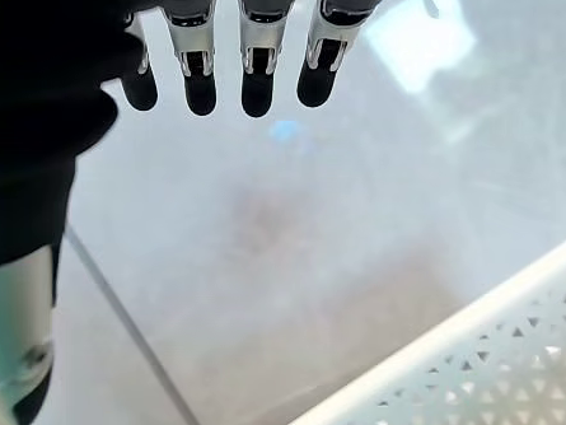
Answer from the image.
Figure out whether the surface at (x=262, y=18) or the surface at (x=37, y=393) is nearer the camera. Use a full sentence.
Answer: Checking the surface at (x=37, y=393) against the surface at (x=262, y=18), the one with less depth is the surface at (x=37, y=393).
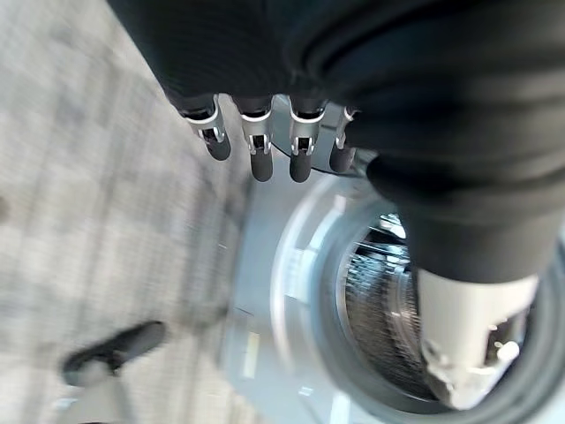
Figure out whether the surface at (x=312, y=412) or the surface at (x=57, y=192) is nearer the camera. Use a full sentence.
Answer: Checking the surface at (x=57, y=192) against the surface at (x=312, y=412), the one with less depth is the surface at (x=312, y=412).
